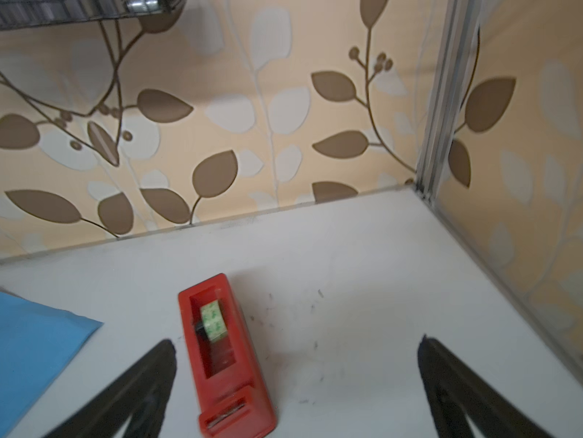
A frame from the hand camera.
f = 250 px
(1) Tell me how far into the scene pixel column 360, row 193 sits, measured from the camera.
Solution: 527mm.
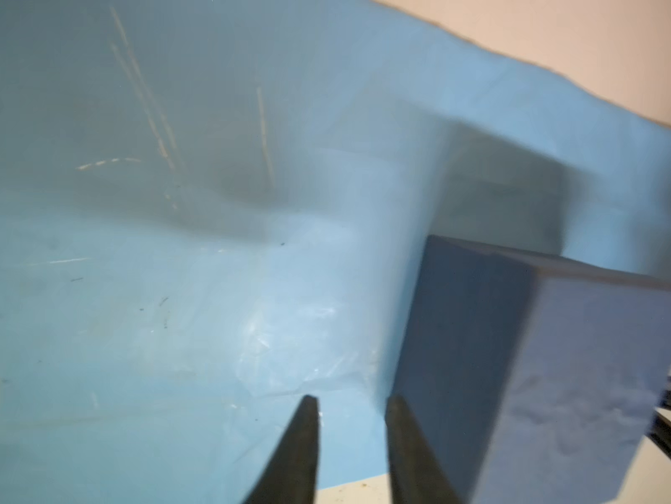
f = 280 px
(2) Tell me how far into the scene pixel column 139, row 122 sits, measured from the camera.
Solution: 117mm.
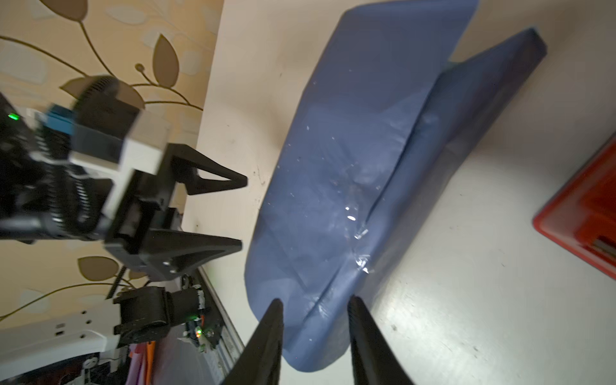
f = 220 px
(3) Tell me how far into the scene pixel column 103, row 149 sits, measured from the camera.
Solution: 150mm.
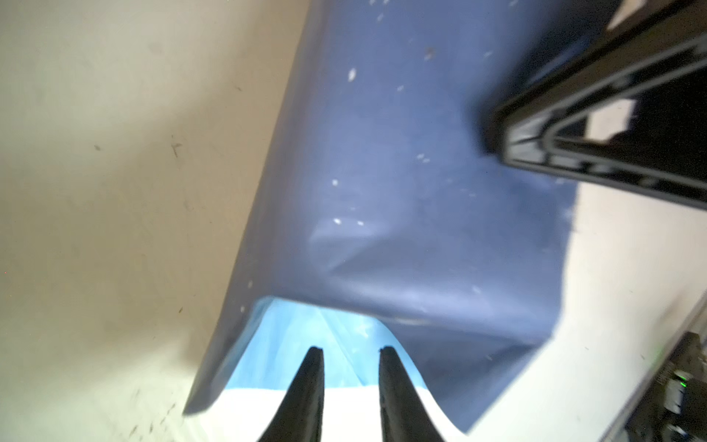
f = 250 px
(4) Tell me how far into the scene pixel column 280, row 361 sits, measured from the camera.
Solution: 136mm.
